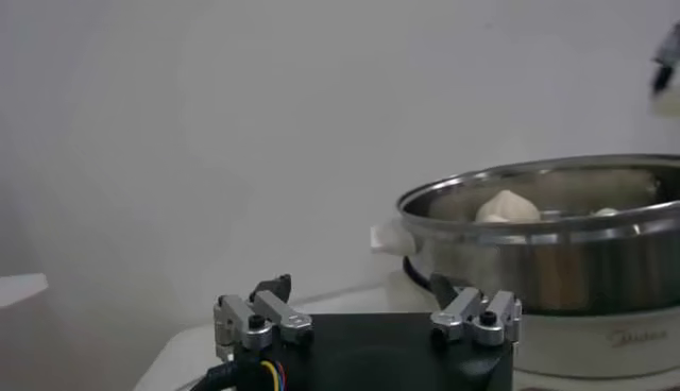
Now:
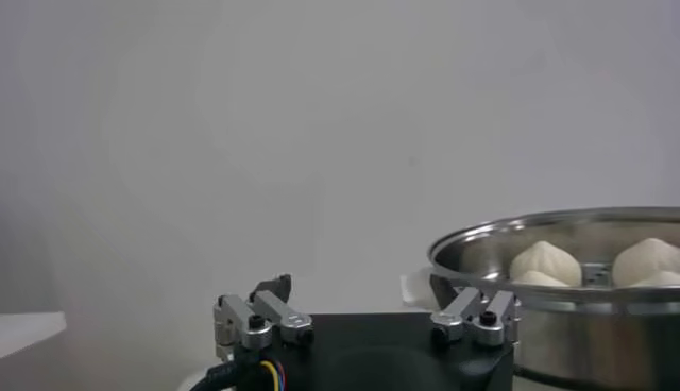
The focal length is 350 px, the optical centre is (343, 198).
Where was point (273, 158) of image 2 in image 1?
[248, 120]
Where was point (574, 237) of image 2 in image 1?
[535, 186]
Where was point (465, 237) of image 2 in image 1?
[434, 190]
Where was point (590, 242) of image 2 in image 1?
[550, 191]
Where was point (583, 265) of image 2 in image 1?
[542, 212]
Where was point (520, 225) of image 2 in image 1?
[485, 178]
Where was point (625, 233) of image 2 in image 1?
[582, 181]
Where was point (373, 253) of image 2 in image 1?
[351, 211]
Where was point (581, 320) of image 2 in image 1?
[526, 251]
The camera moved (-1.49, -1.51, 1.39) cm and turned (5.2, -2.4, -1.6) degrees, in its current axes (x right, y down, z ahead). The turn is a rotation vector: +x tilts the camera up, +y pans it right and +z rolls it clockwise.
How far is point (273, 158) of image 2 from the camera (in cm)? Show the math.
Same point in image 1: (248, 120)
Lens distortion: small
Without the rotation = (248, 120) rotated by (-5.2, 2.4, 1.6) degrees = (267, 151)
Disparity in y = 151 − 158 = -7 px, too small to triangulate
Depth ≈ 63.8 cm
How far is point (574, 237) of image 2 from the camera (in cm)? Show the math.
Same point in image 1: (535, 186)
Lens distortion: small
Without the rotation = (535, 186) rotated by (-5.2, 2.4, 1.6) degrees = (555, 224)
Disparity in x = 555 − 574 = -19 px
Pixels from centre = 555 − 343 = 212 px
Depth = (focal length × move right − pixels from centre × move ahead) / disparity = (350 × (-1.49) − 212 × 1.39) / (-19) = (-521.5 − 294.68) / (-19) = -816.18 / (-19) = 43.0 cm
